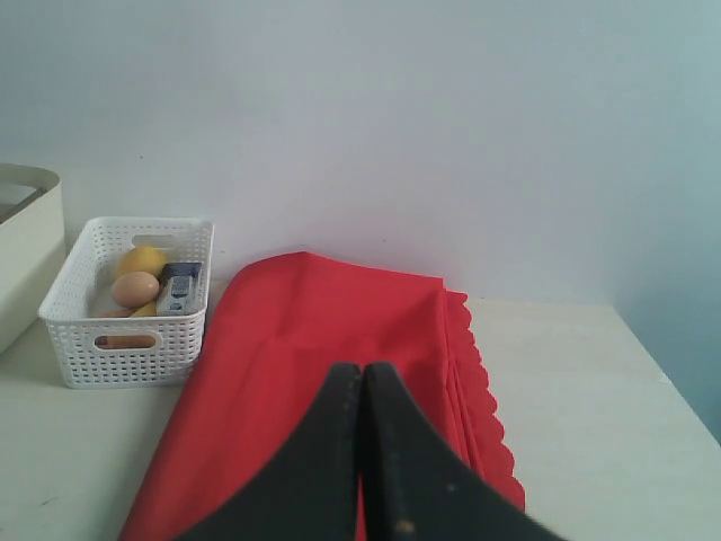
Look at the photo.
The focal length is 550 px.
Please report the distance between the lens and the spot at [597, 258]. Answer: It's roughly 74 centimetres from the lens.
How far do you reckon the spot at [503, 266] is from the spot at [525, 317]? Answer: Estimated: 7 centimetres.
In terms of depth, which comes first from the camera: the spot at [16, 284] or the spot at [714, 413]? Answer: Pretty sure it's the spot at [16, 284].
Estimate the true distance between the spot at [642, 351] and the spot at [16, 284]. Answer: 72 centimetres or so.
Give the depth of the spot at [525, 317] relative to the camera. Answer: I'd say 74 centimetres.
Camera-to-spot at [642, 351] range? Answer: Its depth is about 70 centimetres.
